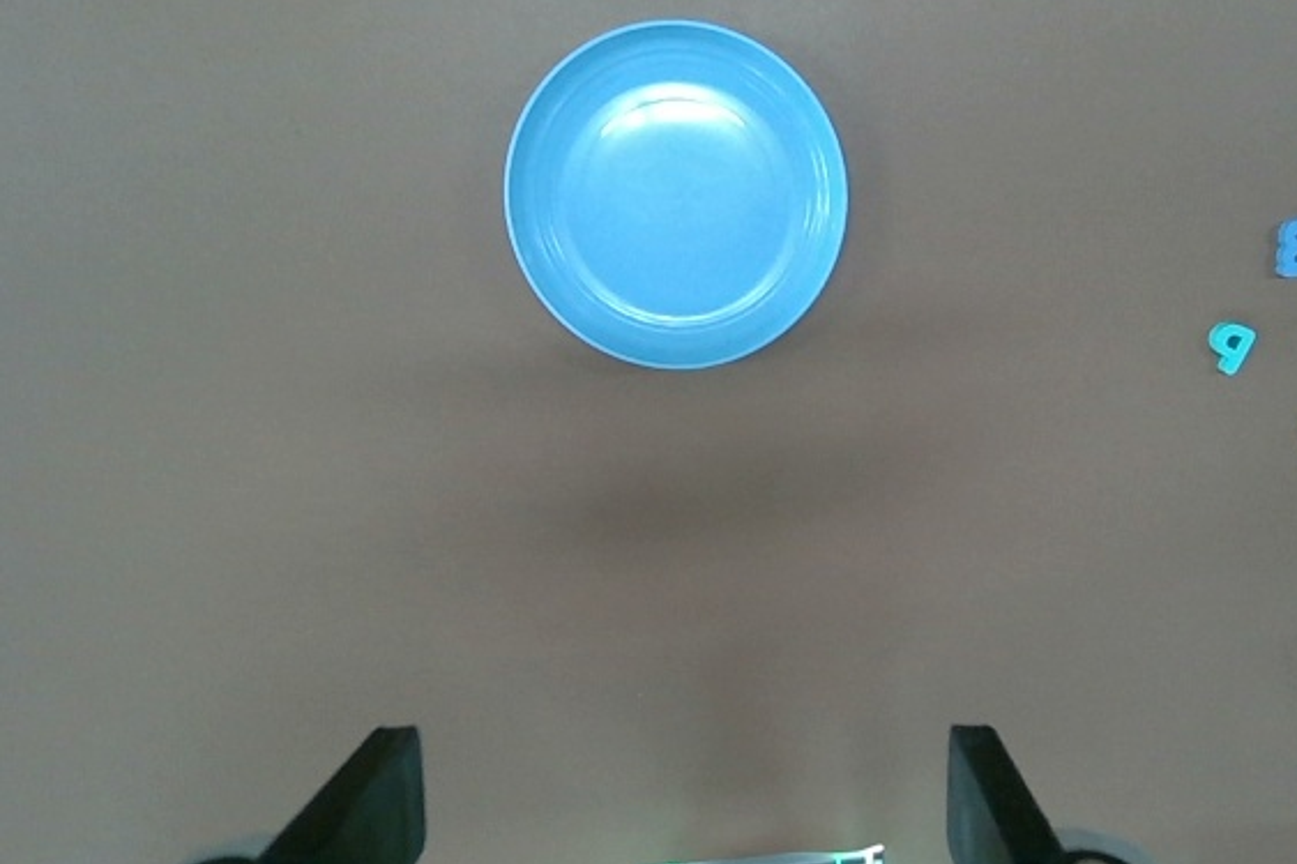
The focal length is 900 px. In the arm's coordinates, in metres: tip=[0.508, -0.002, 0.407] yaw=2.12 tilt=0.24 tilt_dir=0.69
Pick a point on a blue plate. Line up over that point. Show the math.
Blue plate: at (678, 196)
Spot straight below the gripper: (703, 300)
Error right in the image ≈ -0.013 m
Error up in the image ≈ 0.062 m
Image right, in the arm's axes = (cos(yaw), sin(yaw)) = (cos(2.12), sin(2.12)) = (-0.522, 0.853)
Image up, in the arm's axes = (-sin(yaw), cos(yaw)) = (-0.853, -0.522)
Move = error right × image right + error up × image up = -0.013 × (-0.522, 0.853) + 0.062 × (-0.853, -0.522) = (-0.046, -0.043) m
New position = tip + move = (0.508, -0.002) + (-0.046, -0.043) = (0.462, -0.045) m
Length of the move = √((-0.046)² + (-0.043)²) = 0.063 m
Already lined up (within 0.02 m)? 0.063 ≥ 0.02, so no
